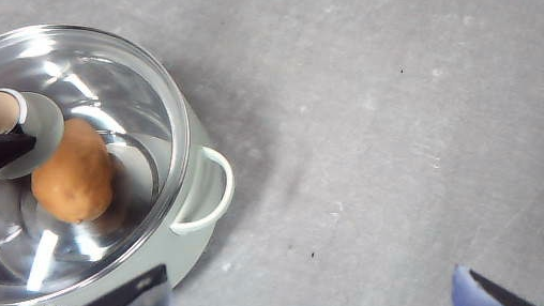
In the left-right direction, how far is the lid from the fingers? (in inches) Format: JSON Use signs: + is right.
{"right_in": -6.7}
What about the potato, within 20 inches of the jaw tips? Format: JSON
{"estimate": true}
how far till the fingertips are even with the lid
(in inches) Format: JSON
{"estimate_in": 12.8}
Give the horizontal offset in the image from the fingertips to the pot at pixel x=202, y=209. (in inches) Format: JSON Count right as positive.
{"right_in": -3.5}
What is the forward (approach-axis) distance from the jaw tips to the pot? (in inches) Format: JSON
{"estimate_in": 9.8}
